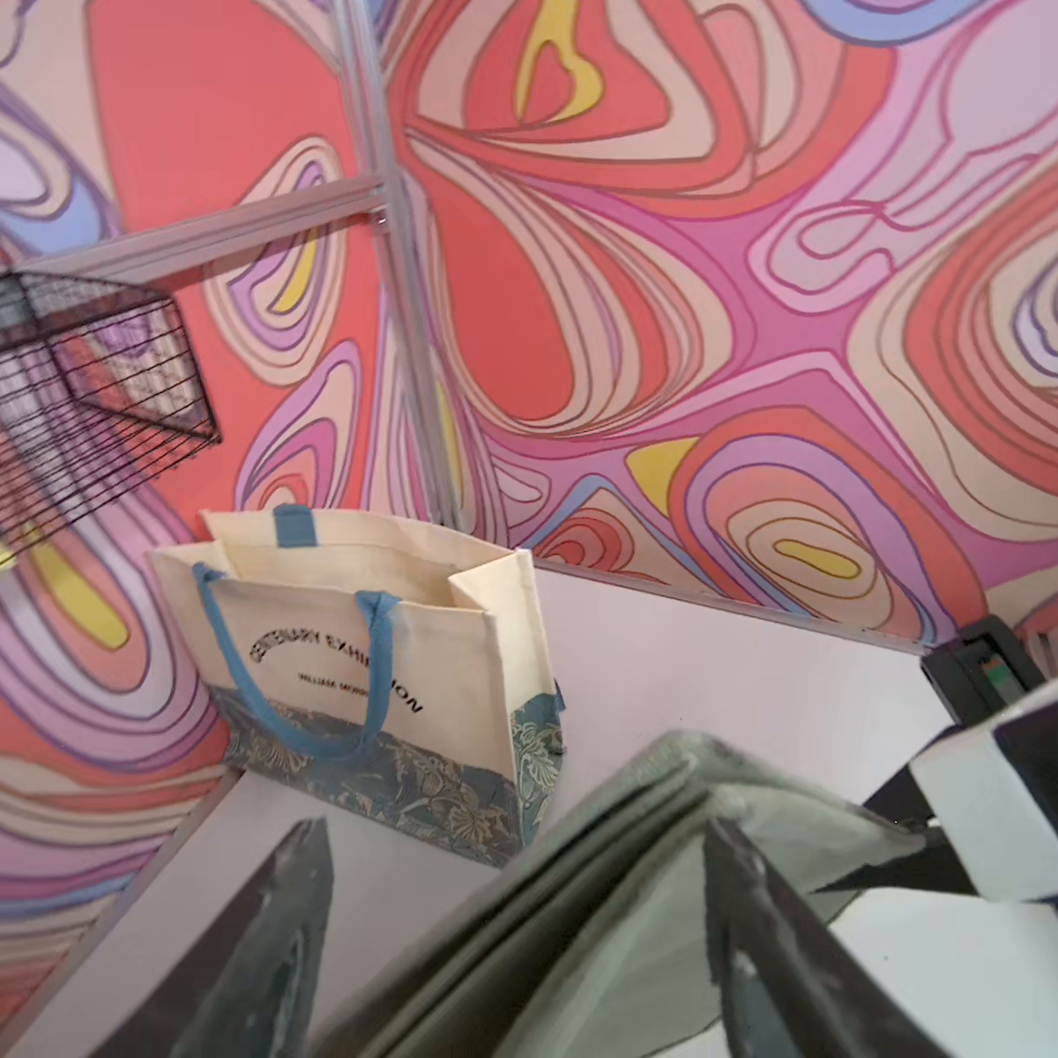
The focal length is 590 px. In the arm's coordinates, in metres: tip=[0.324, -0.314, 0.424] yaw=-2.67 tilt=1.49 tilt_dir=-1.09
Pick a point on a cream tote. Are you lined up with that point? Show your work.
Cream tote: pixel (374, 659)
Where the gripper would land if lowered vertically: (510, 864)
Error right in the image ≈ -0.117 m
Error up in the image ≈ 0.262 m
Image right, in the arm's axes = (cos(yaw), sin(yaw)) = (cos(-2.67), sin(-2.67)) = (-0.891, -0.454)
Image up, in the arm's axes = (-sin(yaw), cos(yaw)) = (0.454, -0.891)
Move = error right × image right + error up × image up = -0.117 × (-0.891, -0.454) + 0.262 × (0.454, -0.891) = (0.223, -0.180) m
Goal = tip + move = (0.324, -0.314) + (0.223, -0.180) = (0.547, -0.494) m
Length of the move = √(0.223² + (-0.180)²) = 0.287 m
Lined up (within 0.02 m)? 0.287 ≥ 0.02, so no
